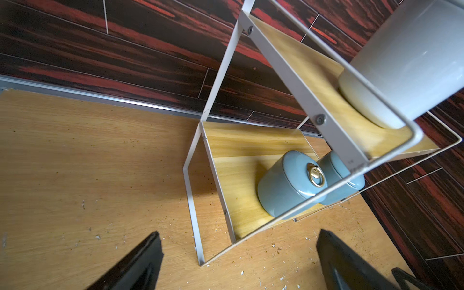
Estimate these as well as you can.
### how far the blue canister @ [293, 179] from gripper fingers
Around 0.129 m to the blue canister @ [293, 179].

